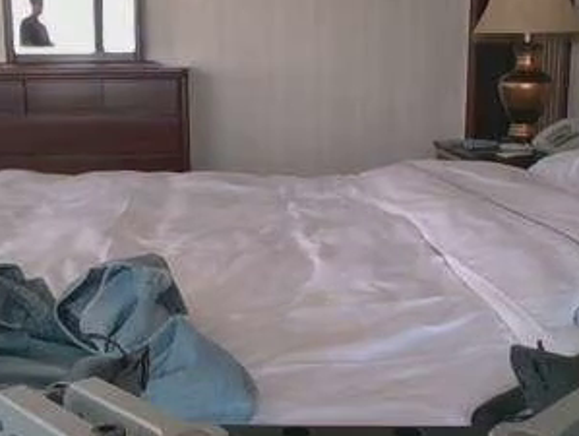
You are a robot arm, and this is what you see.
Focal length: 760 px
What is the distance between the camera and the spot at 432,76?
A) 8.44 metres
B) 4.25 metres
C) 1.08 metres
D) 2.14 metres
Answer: B
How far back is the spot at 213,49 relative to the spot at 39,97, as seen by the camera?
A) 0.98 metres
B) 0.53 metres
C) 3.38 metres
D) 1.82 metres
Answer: B
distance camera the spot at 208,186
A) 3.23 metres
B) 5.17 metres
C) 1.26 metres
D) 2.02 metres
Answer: D
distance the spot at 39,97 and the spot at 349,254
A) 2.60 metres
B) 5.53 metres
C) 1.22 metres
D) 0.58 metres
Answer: A
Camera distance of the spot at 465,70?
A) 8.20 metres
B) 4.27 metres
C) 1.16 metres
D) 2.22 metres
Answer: B
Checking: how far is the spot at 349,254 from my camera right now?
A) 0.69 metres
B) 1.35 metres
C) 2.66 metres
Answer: B
